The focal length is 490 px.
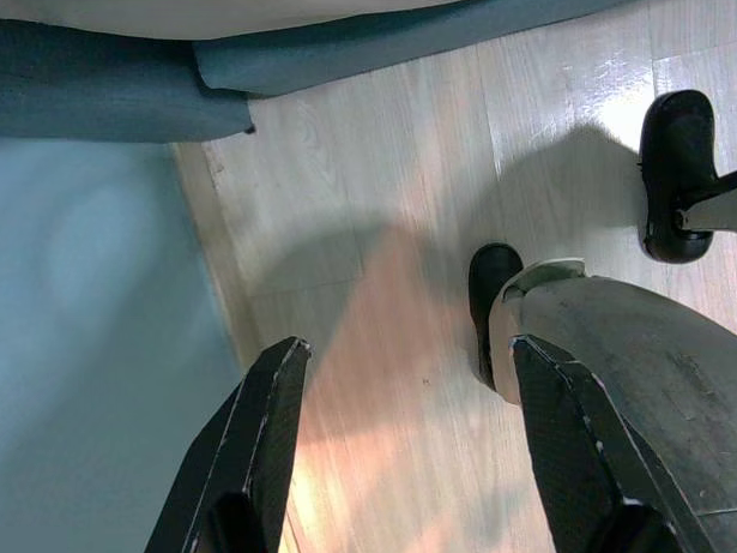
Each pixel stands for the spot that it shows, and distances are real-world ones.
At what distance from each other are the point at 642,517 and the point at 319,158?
1.923ft

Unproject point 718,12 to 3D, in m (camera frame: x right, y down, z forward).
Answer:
(0.389, -0.293, 0.531)

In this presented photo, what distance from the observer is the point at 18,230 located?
41.1cm

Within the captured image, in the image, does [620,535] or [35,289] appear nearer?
[620,535]

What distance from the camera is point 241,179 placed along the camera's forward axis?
2.081ft

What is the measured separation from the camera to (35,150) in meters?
0.44

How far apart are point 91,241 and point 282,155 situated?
24.5cm

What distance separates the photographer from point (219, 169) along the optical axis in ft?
2.09

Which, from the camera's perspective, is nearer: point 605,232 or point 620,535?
point 620,535

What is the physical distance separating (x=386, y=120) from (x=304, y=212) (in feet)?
0.51

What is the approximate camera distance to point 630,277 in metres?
0.60

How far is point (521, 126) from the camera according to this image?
579 millimetres

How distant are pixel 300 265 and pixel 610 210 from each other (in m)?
0.40

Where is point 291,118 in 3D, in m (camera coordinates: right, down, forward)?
(-0.096, -0.198, 0.609)

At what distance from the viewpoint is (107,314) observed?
484mm

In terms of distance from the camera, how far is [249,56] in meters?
0.42

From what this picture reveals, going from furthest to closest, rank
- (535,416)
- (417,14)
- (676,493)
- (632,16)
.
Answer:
(632,16), (417,14), (535,416), (676,493)
